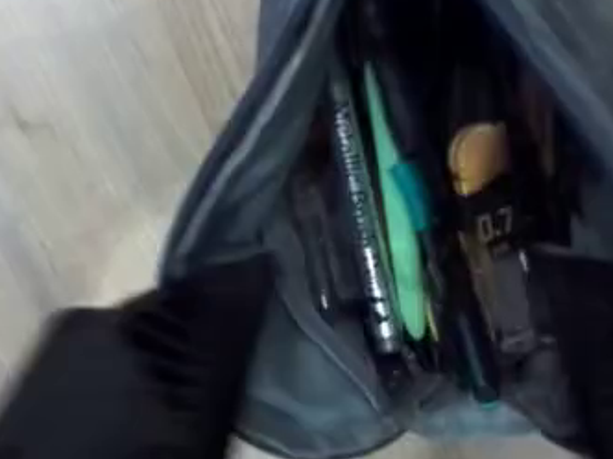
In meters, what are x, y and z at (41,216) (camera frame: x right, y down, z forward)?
(-0.109, -0.006, 0.300)

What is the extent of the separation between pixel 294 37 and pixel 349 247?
78 mm

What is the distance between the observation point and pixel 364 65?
0.714ft

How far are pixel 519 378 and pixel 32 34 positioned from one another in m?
0.221

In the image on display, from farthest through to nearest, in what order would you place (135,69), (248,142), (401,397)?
(135,69)
(401,397)
(248,142)

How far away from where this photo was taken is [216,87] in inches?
10.20

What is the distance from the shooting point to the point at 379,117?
0.214m

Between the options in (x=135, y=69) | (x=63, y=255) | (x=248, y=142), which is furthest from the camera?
(x=63, y=255)

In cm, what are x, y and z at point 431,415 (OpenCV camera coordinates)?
(4.4, 6.6, 23.6)

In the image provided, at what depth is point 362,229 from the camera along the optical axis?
0.754ft

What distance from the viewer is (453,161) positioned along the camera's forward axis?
0.702ft

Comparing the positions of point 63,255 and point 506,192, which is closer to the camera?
point 506,192

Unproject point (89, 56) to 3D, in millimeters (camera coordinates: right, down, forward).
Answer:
(-81, -66, 269)

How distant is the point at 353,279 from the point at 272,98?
0.075 m

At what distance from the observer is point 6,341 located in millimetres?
328

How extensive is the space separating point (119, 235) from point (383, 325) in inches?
4.81

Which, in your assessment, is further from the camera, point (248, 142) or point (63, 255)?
point (63, 255)

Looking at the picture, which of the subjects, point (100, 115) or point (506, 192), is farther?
point (100, 115)

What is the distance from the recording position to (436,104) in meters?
0.217

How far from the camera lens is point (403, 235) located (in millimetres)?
223

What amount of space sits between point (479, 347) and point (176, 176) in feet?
0.445

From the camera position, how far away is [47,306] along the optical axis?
316 millimetres

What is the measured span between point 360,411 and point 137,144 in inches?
5.31
